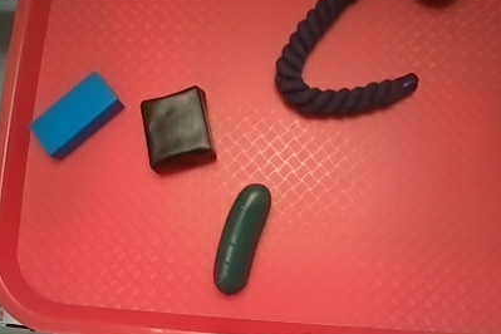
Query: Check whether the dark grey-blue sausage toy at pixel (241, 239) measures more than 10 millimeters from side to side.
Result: yes
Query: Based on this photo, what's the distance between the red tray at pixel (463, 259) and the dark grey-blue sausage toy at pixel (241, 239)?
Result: 15.5 centimeters
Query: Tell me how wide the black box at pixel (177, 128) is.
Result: 4.4 centimeters
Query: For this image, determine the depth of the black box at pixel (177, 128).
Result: 28.1 centimeters
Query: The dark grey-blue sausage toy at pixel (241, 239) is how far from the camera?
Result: 26.8 centimeters
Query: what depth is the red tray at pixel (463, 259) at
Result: 28.2 centimeters
